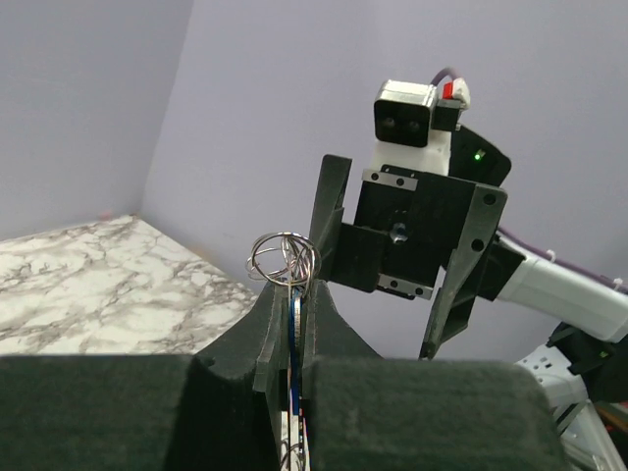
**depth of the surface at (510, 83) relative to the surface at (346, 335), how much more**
0.562 m, approximately.

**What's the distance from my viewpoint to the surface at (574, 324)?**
Approximately 0.434 m.

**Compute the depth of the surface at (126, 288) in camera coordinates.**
The camera is 0.725 m from the surface at (126, 288).

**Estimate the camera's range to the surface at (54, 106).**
I'd estimate 0.664 m.

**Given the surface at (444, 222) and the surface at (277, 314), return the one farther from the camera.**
My answer is the surface at (444, 222).

